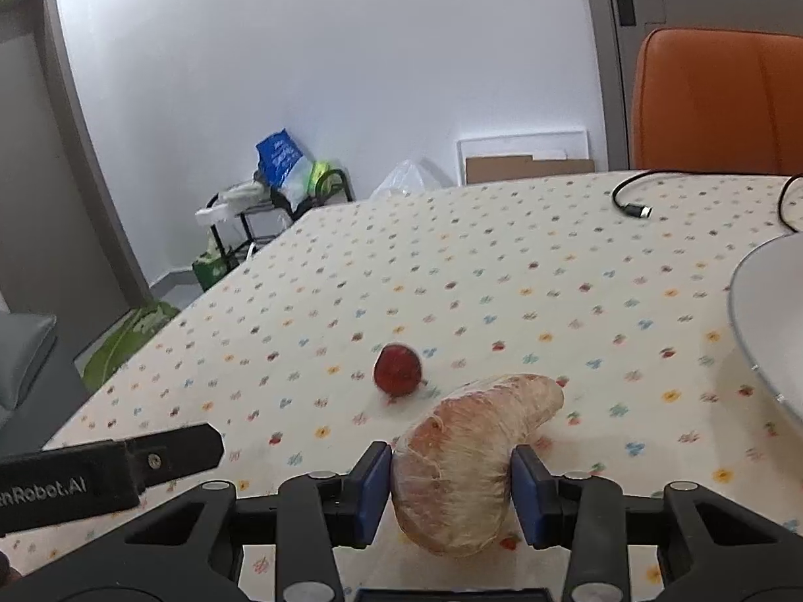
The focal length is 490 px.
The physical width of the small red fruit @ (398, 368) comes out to 2.3 centimeters.
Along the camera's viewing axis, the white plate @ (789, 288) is 21.4 centimeters out.
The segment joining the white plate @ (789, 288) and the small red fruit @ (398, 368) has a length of 20.7 centimeters.
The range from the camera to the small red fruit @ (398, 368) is 23.2 centimeters.
